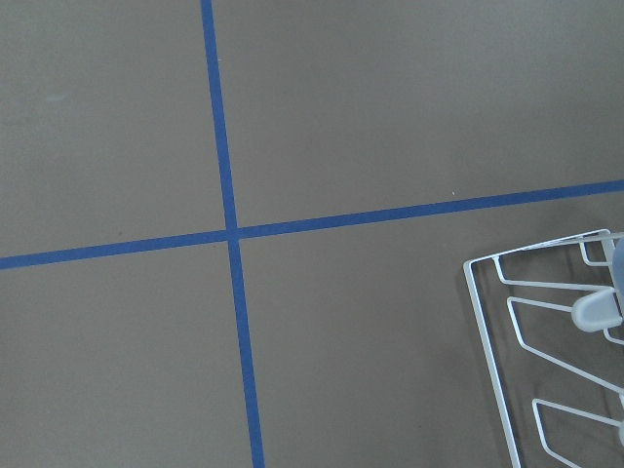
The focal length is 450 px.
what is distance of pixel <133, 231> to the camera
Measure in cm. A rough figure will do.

About 40 centimetres.

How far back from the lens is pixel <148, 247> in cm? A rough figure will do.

About 40 centimetres.

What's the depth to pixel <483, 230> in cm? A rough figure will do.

About 41 centimetres.

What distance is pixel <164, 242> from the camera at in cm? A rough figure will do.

About 40 centimetres.

